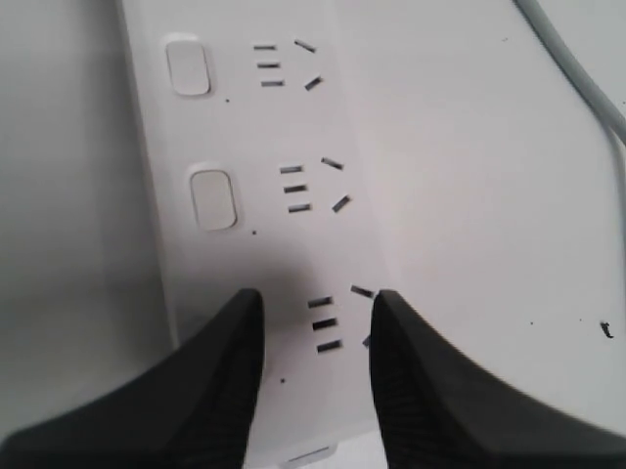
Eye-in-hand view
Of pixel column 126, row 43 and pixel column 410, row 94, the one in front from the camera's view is pixel column 126, row 43.
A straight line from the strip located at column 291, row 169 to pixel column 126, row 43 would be 6cm long.
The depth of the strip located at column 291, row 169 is 15cm.
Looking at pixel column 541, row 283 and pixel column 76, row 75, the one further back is pixel column 541, row 283.
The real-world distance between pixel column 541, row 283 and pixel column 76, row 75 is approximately 20cm.
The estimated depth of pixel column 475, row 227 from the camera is 21cm.
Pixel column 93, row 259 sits 16cm from the camera.
